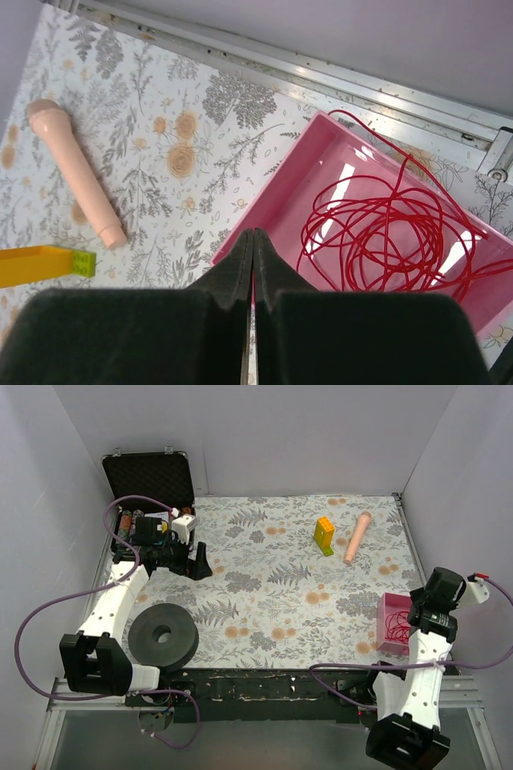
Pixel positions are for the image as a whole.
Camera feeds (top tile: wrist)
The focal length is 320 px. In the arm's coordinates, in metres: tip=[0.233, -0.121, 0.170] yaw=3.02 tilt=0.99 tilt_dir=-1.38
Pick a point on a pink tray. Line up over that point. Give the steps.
Pink tray: pixel (272, 211)
Going straight down, the gripper lands at: (327, 225)
Error right in the picture ≈ -0.047 m
Error up in the picture ≈ 0.012 m
Picture right, in the arm's axes = (cos(yaw), sin(yaw)) = (cos(3.02), sin(3.02)) = (-0.993, 0.121)
Picture up, in the arm's axes = (-sin(yaw), cos(yaw)) = (-0.121, -0.993)
Move = error right * picture right + error up * picture up = -0.047 * (-0.993, 0.121) + 0.012 * (-0.121, -0.993) = (0.045, -0.018) m
Target = tip + move = (0.233, -0.121) + (0.045, -0.018) = (0.278, -0.139) m
Length of the move = sqrt(0.045^2 + (-0.018)^2) = 0.048 m
Lined up to begin with (within 0.02 m)? 0.048 >= 0.02, so no
